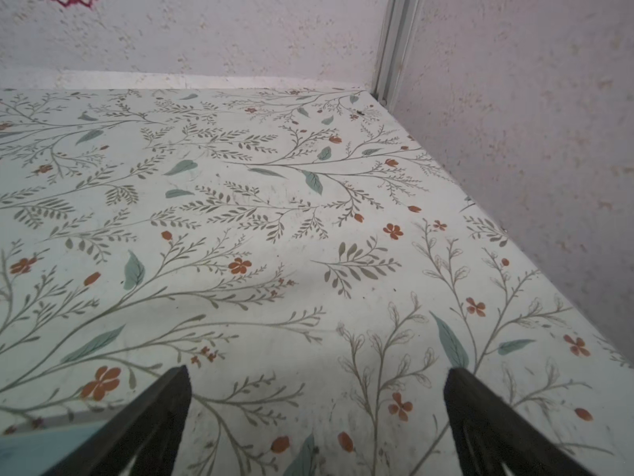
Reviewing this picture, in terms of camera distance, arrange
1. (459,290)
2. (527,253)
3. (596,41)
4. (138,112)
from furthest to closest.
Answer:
(138,112) → (527,253) → (596,41) → (459,290)

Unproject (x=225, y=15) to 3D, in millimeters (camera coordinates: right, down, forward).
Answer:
(-135, -308, 387)

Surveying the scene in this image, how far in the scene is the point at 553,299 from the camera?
194mm

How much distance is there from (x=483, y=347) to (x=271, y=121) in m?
0.317

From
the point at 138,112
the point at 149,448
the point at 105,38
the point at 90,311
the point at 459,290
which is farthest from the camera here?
the point at 105,38

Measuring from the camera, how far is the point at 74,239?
0.195 metres

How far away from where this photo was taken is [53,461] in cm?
11.7

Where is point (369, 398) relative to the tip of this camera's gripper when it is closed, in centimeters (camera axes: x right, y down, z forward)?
(2.8, 3.1, 4.7)

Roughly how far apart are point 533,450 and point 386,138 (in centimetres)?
32.7

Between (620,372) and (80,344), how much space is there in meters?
0.317

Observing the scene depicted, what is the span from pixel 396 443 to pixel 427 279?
10.3 centimetres

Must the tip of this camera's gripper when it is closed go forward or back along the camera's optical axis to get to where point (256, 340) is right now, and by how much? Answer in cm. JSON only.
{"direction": "forward", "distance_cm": 6.2}

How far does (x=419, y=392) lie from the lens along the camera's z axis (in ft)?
0.480

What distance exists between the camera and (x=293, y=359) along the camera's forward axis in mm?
153

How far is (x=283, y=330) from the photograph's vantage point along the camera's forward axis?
0.163m

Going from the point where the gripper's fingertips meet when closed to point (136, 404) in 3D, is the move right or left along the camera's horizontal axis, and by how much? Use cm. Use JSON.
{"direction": "left", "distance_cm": 5.0}

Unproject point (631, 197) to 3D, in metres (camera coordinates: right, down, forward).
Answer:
(0.249, -0.030, 0.206)

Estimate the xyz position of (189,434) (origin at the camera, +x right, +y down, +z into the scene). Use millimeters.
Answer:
(-59, 86, 127)

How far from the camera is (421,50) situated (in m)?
0.414

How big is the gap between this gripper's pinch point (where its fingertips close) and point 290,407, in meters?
0.054

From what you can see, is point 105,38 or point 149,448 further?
point 105,38

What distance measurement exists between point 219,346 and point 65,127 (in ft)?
1.023

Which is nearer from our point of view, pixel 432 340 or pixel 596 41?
pixel 432 340

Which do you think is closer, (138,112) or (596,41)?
(596,41)

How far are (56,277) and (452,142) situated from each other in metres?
0.443

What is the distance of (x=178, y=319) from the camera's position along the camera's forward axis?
6.38 inches

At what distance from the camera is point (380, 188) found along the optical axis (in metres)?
0.268
